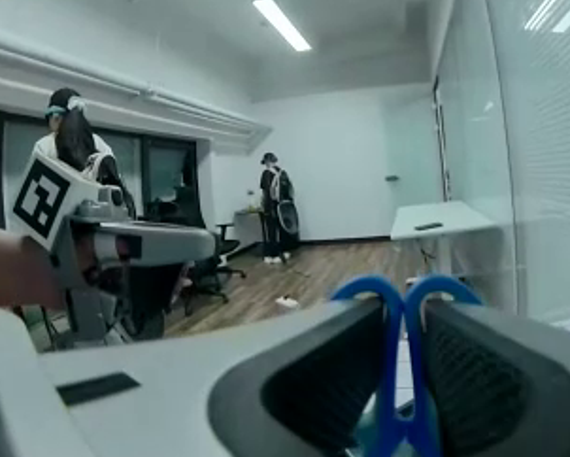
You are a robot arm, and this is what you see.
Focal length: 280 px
camera depth of the point at (312,65) - 4.55m.
the point at (489,246) camera distance - 1.50m.
nearer the camera, the point at (297,180) or the point at (297,270) - The point at (297,270).
depth at the point at (533,253) - 0.85m.
depth to the point at (185,178) - 4.46m.
the point at (491,223) distance to camera - 1.31m.
